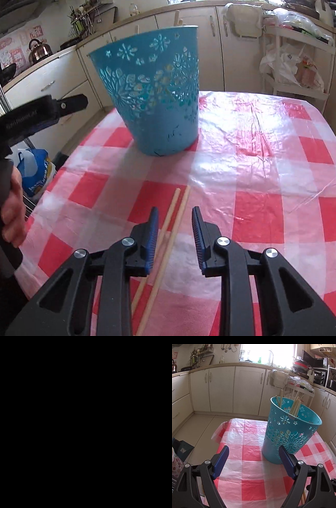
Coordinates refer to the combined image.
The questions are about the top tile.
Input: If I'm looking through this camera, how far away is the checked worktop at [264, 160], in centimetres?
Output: I'd say 17.7 centimetres.
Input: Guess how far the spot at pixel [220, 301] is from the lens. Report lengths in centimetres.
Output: Somewhere near 9.2 centimetres.
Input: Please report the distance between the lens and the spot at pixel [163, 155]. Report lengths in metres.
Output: About 0.221 metres from the camera.
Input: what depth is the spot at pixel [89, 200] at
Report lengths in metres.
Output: I'd say 0.195 metres.
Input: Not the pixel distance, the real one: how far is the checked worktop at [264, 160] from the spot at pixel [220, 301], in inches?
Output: My estimate is 6.6 inches.
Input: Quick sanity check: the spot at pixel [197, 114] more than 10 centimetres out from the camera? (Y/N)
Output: Y
